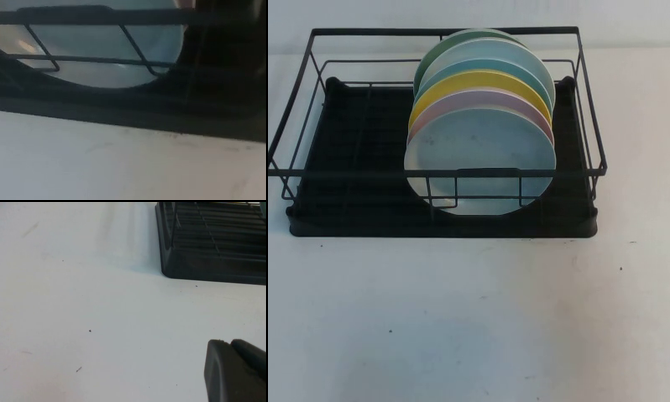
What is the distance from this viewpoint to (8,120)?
0.484 meters

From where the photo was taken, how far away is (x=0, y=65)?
0.421m

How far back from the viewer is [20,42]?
0.436 metres

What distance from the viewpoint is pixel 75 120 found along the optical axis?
0.451m

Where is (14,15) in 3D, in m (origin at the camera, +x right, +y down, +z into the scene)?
(-0.078, -0.055, 0.347)

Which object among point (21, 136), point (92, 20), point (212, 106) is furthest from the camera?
point (21, 136)

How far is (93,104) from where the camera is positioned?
422 millimetres

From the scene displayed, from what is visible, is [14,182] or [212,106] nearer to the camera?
[212,106]

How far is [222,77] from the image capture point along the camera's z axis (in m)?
0.371

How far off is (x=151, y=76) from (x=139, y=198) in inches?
3.56

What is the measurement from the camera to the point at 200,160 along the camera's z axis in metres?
0.386

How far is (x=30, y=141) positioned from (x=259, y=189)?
0.202 metres

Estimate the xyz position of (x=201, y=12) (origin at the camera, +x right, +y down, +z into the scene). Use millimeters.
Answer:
(37, -47, 292)

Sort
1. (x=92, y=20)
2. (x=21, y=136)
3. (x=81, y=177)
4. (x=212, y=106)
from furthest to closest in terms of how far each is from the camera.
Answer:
(x=21, y=136)
(x=81, y=177)
(x=212, y=106)
(x=92, y=20)

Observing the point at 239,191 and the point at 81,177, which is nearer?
the point at 239,191

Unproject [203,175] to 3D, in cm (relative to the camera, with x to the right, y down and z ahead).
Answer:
(5.0, 5.4, 37.8)

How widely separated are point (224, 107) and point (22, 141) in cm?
19.1

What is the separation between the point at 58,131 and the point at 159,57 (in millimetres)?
125

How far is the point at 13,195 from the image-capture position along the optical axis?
1.416 ft

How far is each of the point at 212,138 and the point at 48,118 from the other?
152 mm

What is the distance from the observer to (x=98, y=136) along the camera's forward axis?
43.4 cm

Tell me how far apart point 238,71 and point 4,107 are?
22.5 centimetres

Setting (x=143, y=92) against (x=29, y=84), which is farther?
(x=29, y=84)
